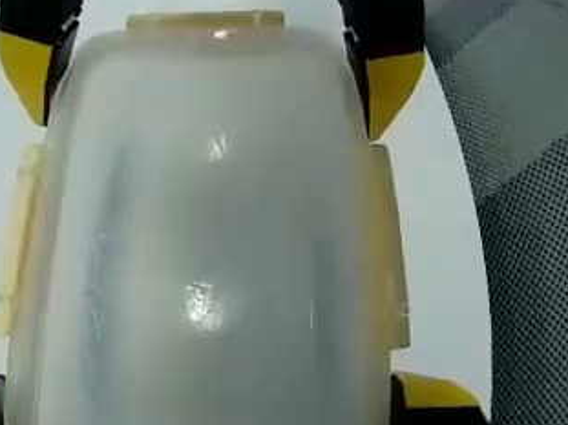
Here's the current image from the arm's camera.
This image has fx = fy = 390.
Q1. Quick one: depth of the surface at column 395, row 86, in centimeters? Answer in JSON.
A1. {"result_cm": 12.0}

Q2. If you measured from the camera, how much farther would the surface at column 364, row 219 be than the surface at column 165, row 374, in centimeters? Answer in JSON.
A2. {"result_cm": 2.1}

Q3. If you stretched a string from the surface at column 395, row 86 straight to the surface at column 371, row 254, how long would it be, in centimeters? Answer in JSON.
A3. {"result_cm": 5.7}

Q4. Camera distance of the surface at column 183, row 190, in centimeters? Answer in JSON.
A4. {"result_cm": 13.6}

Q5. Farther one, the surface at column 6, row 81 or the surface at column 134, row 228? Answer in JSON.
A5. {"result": "surface at column 6, row 81"}

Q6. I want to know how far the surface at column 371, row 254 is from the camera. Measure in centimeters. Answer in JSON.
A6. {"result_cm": 13.1}

